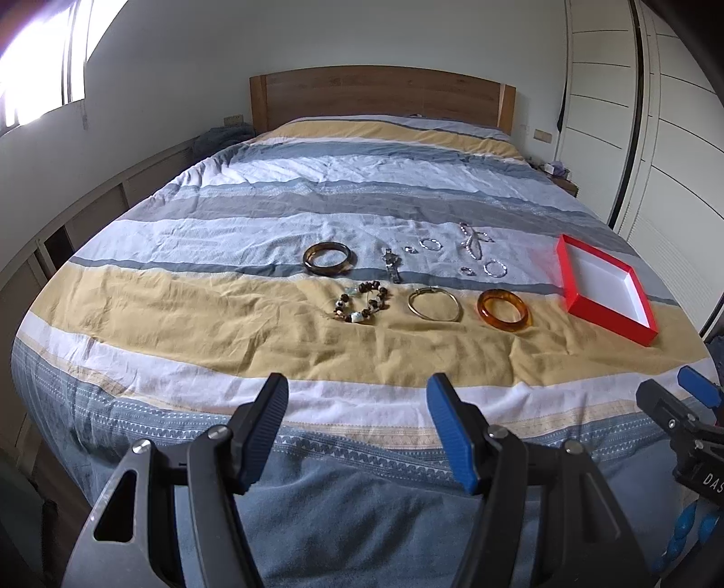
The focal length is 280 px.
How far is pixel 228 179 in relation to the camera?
785mm

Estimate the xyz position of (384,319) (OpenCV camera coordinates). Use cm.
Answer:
(3.1, 1.7, 32.7)

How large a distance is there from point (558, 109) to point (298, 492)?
257.5 cm

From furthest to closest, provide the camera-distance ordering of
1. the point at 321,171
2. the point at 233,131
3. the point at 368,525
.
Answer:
the point at 233,131, the point at 321,171, the point at 368,525

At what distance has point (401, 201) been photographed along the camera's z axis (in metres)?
0.609

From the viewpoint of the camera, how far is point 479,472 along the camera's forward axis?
61 mm

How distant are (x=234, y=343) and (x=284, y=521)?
21.3cm

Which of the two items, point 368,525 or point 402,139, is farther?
point 402,139

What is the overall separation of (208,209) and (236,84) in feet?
5.528

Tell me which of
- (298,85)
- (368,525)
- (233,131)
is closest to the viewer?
(368,525)

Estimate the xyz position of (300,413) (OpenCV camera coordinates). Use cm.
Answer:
(-5.3, 10.0, 24.0)

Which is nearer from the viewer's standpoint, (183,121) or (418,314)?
(418,314)

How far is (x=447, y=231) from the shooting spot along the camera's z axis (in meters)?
0.506

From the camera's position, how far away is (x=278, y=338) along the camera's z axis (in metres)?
0.305

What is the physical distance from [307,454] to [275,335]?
15.3 centimetres

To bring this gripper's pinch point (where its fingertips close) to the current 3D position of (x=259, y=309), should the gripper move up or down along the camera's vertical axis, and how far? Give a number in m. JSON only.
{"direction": "up", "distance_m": 0.029}

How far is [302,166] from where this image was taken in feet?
2.785

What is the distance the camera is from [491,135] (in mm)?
1328

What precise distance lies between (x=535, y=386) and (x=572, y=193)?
1.983 metres

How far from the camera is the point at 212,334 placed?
0.308 m

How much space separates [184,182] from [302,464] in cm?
100.2

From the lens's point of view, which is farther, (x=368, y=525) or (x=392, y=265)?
(x=392, y=265)

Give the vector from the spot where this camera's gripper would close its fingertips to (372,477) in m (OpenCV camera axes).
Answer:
(0.011, 0.096, 0.050)

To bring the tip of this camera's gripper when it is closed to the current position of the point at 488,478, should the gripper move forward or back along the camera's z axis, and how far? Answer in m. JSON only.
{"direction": "back", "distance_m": 0.072}

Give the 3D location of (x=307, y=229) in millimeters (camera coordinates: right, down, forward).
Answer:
(-94, -139, 494)

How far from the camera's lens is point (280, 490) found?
0.513 ft

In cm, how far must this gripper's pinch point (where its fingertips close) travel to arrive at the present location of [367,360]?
15.7
